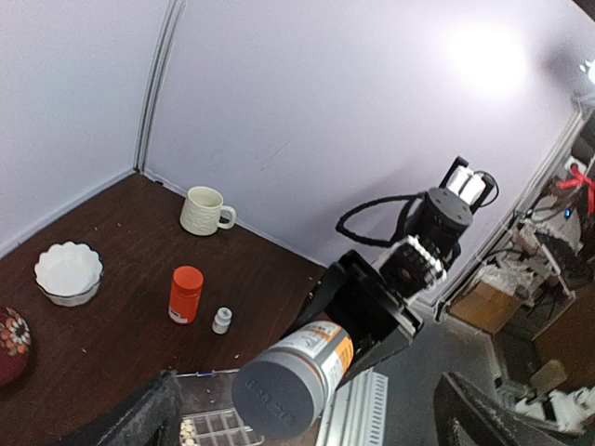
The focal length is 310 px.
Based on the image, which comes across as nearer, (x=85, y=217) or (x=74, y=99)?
(x=74, y=99)

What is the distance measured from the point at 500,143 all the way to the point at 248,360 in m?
0.735

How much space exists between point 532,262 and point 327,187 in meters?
0.620

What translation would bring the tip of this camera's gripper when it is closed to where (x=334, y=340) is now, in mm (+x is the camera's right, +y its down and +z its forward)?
(19, 25, 122)

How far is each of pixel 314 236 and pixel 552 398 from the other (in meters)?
0.946

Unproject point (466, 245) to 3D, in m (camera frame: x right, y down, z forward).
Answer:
(0.438, 0.037, 0.782)

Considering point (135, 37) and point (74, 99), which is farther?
point (135, 37)

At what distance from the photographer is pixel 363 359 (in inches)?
9.24

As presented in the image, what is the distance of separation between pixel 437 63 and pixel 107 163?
868mm

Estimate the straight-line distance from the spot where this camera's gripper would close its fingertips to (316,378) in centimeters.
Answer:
7.1

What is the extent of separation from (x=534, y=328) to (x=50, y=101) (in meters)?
3.979

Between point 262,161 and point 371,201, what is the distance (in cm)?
30.1

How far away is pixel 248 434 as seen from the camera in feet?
1.352

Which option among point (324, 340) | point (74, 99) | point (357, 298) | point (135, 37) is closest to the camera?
point (324, 340)

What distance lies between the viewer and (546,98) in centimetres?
54.9

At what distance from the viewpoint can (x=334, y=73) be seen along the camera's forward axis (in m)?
0.660

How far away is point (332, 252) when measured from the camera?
0.888 m

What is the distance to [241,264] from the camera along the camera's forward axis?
72.6 centimetres

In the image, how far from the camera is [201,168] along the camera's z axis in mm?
857

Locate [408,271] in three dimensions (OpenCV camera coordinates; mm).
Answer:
(73, 28, 214)

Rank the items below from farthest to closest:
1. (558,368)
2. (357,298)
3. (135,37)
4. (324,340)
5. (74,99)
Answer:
1. (558,368)
2. (135,37)
3. (74,99)
4. (357,298)
5. (324,340)

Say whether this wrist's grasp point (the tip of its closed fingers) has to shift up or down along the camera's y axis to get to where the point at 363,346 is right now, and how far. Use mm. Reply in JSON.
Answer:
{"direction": "down", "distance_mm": 56}

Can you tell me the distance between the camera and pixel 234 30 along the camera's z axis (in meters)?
0.651

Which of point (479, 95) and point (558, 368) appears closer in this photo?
point (479, 95)

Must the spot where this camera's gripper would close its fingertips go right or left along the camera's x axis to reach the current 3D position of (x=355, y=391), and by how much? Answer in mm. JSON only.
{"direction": "right", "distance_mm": 96}

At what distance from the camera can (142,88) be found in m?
0.721

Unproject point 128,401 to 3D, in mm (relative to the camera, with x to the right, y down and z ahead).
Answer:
(-49, 47, 68)
